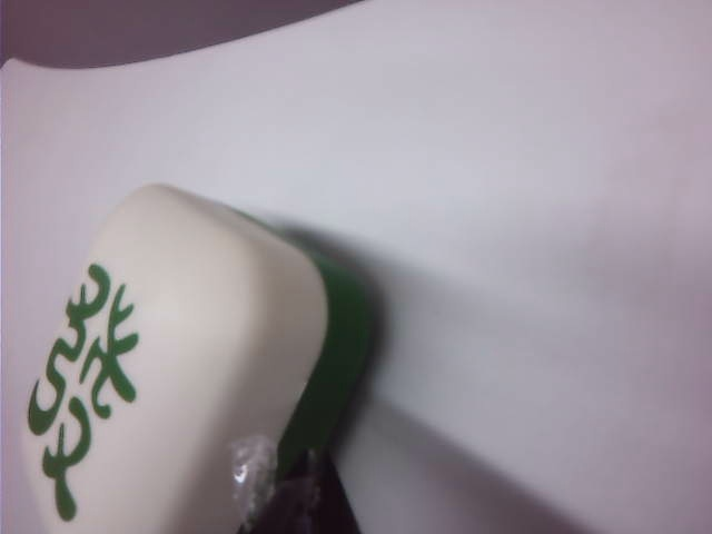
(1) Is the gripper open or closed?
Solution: It isn't possible to tell, because too little of the gripper is clearly in view.
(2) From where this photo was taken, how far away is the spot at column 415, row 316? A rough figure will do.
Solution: 159 millimetres
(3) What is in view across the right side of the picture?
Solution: A plain whitish surface with shadows
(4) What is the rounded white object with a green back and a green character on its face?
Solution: A mahjong tile
